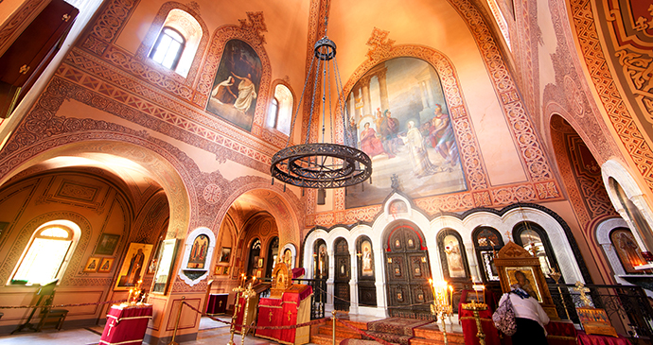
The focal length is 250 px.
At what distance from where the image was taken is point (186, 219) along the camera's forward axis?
21.7 feet

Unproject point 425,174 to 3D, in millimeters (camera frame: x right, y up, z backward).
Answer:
(3305, -63, -8227)

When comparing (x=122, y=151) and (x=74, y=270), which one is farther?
(x=74, y=270)

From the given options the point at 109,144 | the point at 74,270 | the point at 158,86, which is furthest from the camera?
the point at 74,270

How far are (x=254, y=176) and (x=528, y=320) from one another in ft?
25.1

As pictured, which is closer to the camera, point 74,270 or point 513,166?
point 513,166

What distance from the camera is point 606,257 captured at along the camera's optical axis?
17.1 feet

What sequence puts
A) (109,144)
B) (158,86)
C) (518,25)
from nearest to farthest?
(518,25) < (109,144) < (158,86)

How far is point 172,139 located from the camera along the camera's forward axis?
6.67 metres

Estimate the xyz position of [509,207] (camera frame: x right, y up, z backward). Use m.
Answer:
(4.84, -0.92, -6.50)

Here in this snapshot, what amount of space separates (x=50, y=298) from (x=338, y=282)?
9.18m

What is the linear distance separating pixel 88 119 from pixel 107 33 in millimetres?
2334

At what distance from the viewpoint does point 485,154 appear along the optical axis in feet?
24.0

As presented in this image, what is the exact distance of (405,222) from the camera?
8.23 metres

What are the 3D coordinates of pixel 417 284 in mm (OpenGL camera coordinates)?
(2739, -3378, -7383)

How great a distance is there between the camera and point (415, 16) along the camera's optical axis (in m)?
9.46

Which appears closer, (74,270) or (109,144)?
(109,144)

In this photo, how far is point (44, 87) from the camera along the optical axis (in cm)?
474

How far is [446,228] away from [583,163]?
338cm

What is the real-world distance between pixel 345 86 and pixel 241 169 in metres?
6.38

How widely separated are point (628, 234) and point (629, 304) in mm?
1390

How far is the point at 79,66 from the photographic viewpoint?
17.7 ft

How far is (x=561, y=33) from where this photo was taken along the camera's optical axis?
283cm
